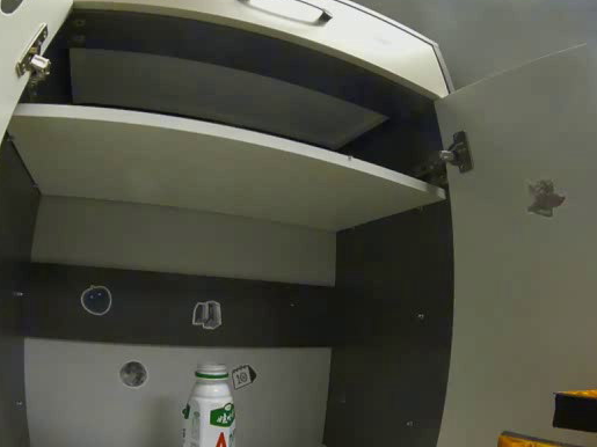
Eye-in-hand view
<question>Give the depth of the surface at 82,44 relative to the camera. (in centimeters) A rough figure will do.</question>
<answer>about 37 cm</answer>
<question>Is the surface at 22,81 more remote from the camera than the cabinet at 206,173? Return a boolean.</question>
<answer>false</answer>
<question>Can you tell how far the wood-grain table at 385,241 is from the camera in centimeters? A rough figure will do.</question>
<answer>wood-grain table not visible</answer>
